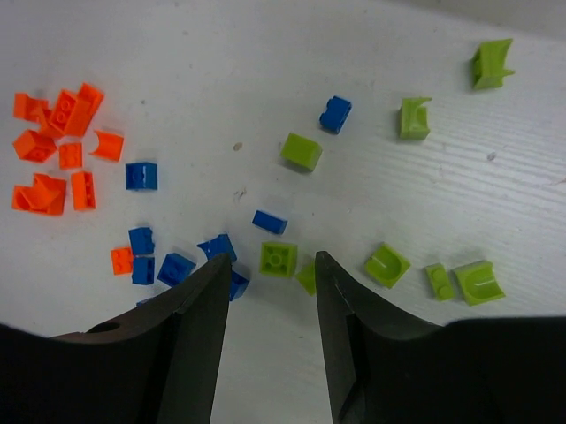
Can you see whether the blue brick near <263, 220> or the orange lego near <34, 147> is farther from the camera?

The orange lego

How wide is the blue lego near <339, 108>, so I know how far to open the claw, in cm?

1.1 cm

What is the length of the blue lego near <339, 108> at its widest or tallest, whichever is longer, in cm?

1.7 cm

